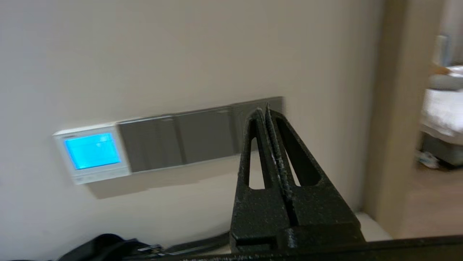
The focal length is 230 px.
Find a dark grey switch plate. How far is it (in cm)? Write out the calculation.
Location: (208, 141)
Endpoints: (181, 139), (231, 130)
Apparent size = √((231 - 181)² + (139 - 130)²) = 51 px
Real size ≈ 7.7 cm
Distance from the camera = focal length × real size / apparent size = 230 × 7.7 / 51 = 34.7 cm
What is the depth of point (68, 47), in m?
0.303
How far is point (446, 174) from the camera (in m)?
1.614
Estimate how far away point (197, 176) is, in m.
0.405
